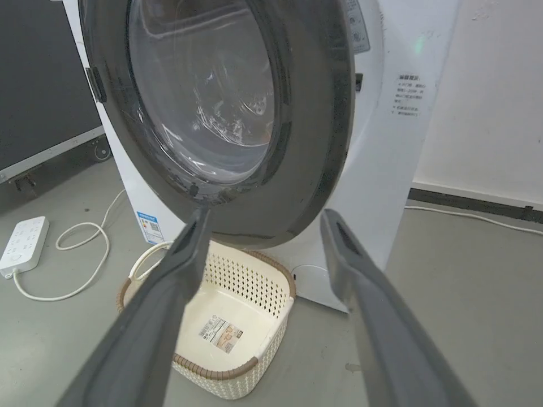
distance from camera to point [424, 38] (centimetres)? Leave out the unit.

29.1

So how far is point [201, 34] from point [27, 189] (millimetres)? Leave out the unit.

1055

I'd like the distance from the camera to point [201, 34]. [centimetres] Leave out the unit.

41.9

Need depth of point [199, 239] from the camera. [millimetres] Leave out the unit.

91

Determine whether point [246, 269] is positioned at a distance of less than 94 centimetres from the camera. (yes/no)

yes

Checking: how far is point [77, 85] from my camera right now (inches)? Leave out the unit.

41.9

